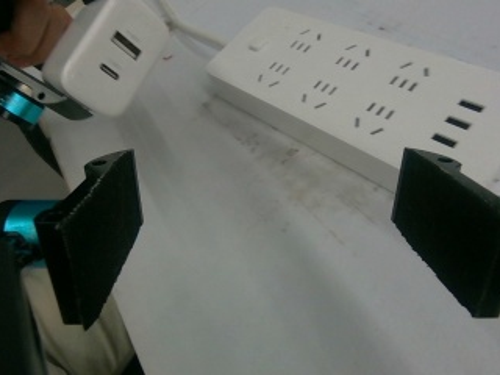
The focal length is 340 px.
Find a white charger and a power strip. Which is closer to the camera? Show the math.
White charger: pixel (105, 53), depth ≈ 13.1 cm
Power strip: pixel (363, 96), depth ≈ 21.9 cm
Depths: 13.1 < 21.9
Answer: white charger
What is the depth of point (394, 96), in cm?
21.1
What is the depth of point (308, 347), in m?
0.185
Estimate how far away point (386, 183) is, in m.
0.209
